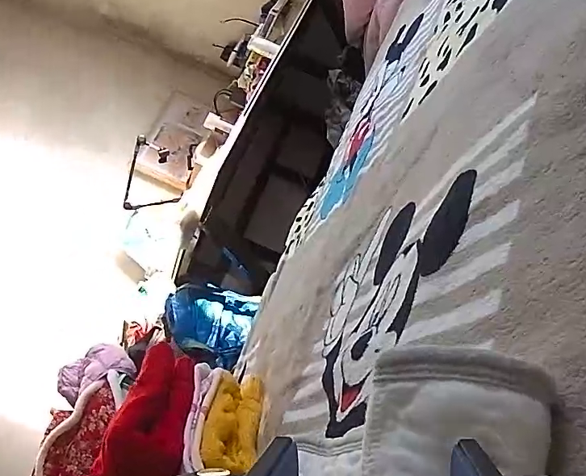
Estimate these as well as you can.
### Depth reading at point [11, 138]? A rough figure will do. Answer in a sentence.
The depth is 2.0 m.

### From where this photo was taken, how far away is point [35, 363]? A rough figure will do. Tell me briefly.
Depth: 1.7 m.

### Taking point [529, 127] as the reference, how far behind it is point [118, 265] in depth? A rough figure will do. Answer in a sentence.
That's about 1.6 m.

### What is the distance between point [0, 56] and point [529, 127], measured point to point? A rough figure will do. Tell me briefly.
2.3 m or so.

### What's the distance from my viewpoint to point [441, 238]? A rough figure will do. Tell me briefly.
Depth: 0.3 m.

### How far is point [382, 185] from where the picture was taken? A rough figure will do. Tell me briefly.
0.5 m, roughly.

